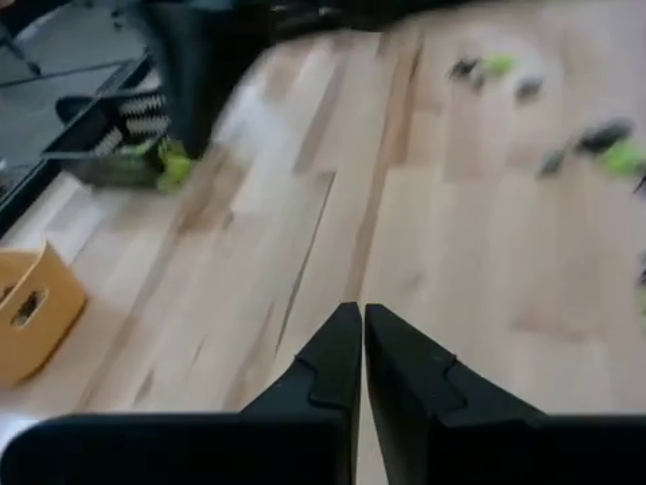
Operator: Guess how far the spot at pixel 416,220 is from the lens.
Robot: approximately 30.2 cm
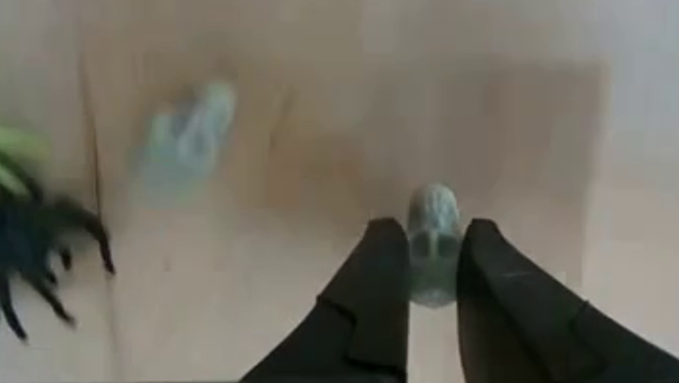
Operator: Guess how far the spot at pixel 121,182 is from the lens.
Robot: approximately 10.9 cm
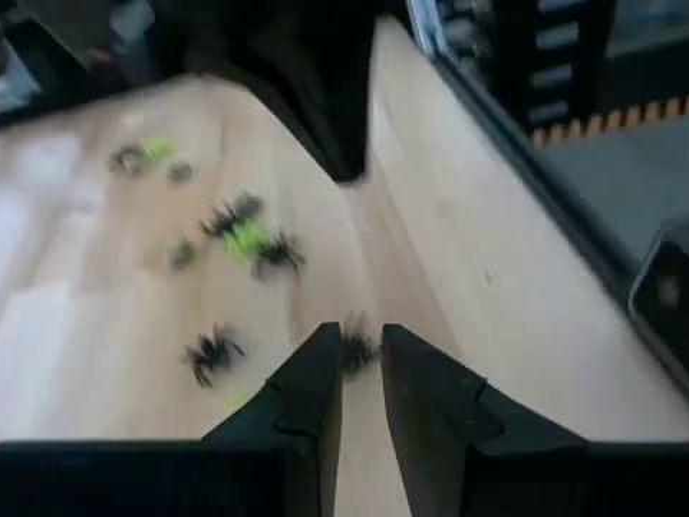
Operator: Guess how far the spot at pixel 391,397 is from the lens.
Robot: approximately 9.5 cm
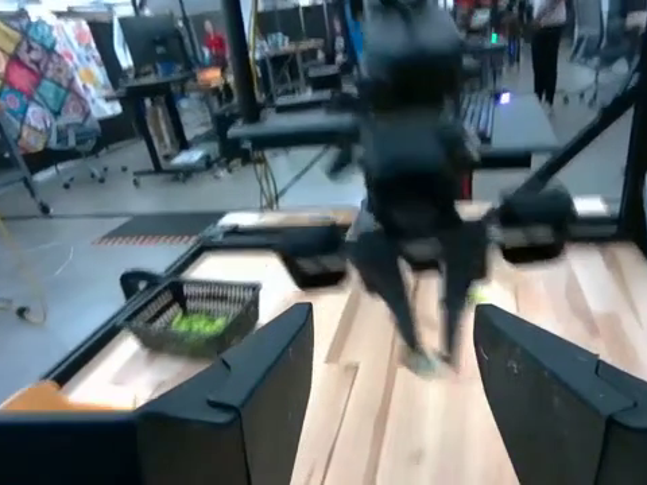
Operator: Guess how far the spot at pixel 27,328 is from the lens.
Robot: approximately 238.7 cm
